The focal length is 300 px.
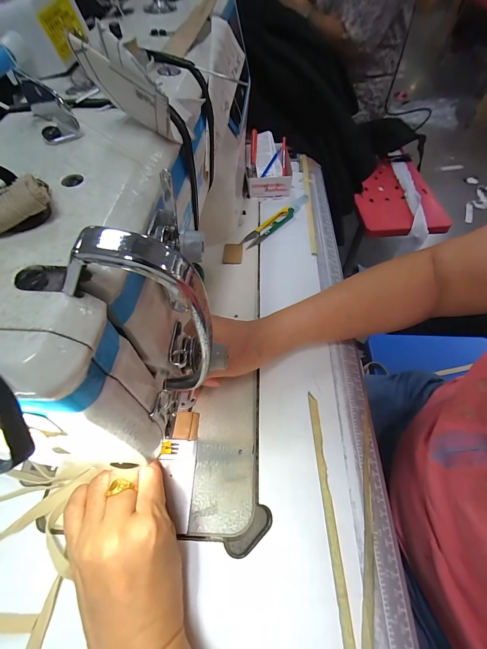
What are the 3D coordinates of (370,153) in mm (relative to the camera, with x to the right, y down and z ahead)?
(421, -566, 989)

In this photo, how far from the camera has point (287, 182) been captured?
1.497 feet

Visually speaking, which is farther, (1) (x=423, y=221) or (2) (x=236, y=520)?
(1) (x=423, y=221)

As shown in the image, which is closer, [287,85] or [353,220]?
[287,85]

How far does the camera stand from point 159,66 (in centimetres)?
17.9

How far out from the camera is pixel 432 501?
0.996 feet

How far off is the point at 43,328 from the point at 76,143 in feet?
0.320

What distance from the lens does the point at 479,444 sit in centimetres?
26.2

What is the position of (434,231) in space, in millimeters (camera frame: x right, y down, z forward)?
(561, -273, 878)

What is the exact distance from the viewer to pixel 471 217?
1.592 meters

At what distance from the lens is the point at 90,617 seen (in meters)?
0.179

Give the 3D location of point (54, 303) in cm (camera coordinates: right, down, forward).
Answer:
(-5.4, -0.6, 8.6)

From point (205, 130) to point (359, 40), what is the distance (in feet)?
3.376

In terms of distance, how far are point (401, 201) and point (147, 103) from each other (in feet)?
3.411

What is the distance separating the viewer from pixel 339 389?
0.302 m

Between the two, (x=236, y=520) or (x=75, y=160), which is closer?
(x=75, y=160)

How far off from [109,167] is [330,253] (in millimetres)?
350

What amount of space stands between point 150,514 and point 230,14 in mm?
447

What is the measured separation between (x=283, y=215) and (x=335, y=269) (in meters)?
0.118

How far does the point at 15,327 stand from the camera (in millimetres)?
82

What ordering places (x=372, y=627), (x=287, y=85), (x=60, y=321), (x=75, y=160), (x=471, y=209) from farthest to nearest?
(x=471, y=209) > (x=287, y=85) > (x=372, y=627) > (x=75, y=160) > (x=60, y=321)

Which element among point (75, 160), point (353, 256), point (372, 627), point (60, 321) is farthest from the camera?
point (353, 256)

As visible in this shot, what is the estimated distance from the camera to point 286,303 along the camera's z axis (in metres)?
0.425
